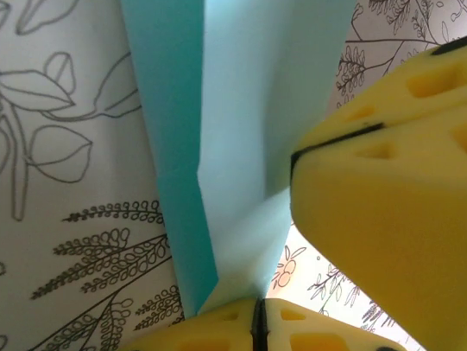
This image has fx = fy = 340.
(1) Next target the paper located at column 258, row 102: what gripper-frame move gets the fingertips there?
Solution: left by 1 mm / up by 59 mm / back by 7 mm
